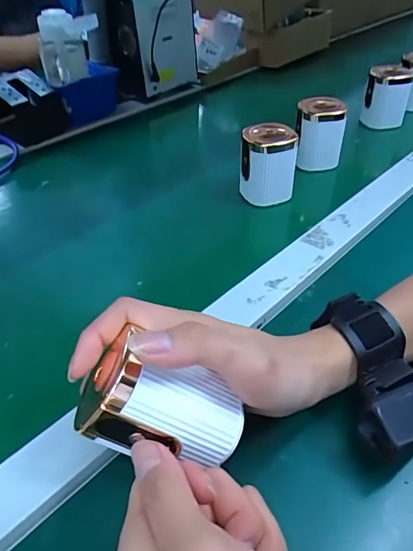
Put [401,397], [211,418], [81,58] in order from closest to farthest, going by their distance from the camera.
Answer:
[211,418] < [401,397] < [81,58]

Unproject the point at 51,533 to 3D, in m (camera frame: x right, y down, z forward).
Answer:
(-0.085, 0.142, 0.235)

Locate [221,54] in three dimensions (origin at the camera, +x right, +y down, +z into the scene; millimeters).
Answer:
(28, -420, 814)

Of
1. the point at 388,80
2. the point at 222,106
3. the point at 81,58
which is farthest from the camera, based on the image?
the point at 222,106

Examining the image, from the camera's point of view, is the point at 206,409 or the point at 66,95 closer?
the point at 206,409

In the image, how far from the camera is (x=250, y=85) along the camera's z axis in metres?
0.817

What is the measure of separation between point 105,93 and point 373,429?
60.1cm

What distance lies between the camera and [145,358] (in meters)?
0.188

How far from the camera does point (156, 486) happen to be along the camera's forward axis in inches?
7.09

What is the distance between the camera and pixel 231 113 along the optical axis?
2.773ft

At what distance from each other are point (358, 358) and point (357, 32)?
107.2 centimetres

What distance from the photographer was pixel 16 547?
22.7 cm

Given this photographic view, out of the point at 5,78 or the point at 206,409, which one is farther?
the point at 5,78

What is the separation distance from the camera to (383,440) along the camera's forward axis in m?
0.233

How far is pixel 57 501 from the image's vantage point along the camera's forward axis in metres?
0.241

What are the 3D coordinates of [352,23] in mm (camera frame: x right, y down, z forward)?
(346, -595, 1008)

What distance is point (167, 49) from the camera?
718mm

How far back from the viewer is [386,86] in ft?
1.867

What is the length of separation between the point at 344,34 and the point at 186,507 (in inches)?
44.92

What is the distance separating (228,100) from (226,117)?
0.035m

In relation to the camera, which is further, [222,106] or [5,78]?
[222,106]

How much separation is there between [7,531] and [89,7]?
0.694 meters

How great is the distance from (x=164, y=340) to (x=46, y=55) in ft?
1.948
